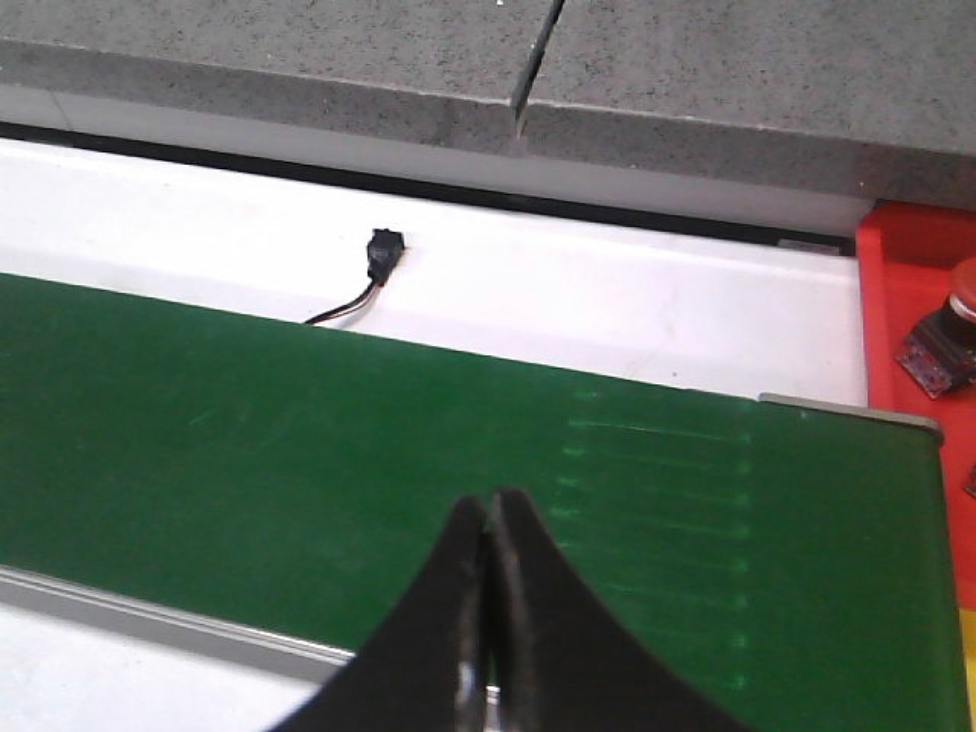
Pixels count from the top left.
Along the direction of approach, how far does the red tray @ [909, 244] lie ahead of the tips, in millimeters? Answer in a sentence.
For the fingertips to be even with the red tray @ [909, 244], the arm must advance 361 mm.
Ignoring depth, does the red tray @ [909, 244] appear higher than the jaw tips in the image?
Yes.
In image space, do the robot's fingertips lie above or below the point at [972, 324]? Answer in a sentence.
In the photo, the robot's fingertips are below the point at [972, 324].
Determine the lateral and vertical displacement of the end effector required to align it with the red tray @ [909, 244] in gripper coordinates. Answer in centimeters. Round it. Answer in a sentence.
To center the red tray @ [909, 244] on the tool axis, the gripper moves 26 cm right and 3 cm down.
